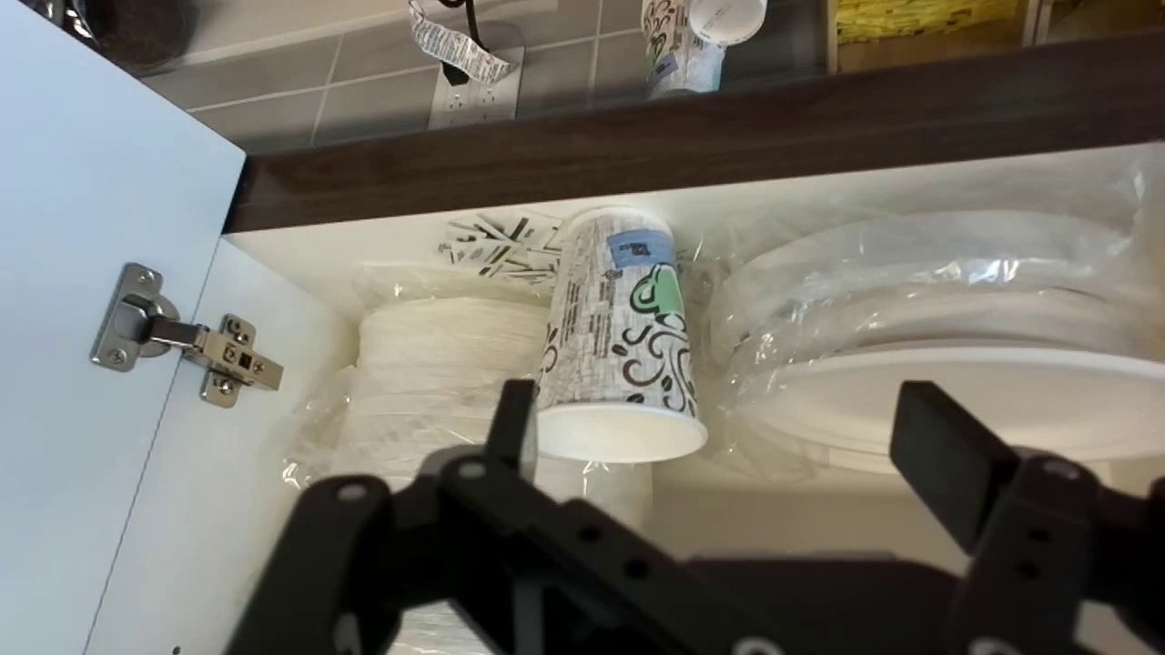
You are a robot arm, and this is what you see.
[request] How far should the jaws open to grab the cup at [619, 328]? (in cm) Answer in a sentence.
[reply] A grasp on the cup at [619, 328] requires a jaw opening of about 6.7 cm.
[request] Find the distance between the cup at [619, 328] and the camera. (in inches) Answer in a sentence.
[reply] In this image, the depth of the cup at [619, 328] is roughly 11.9 in.
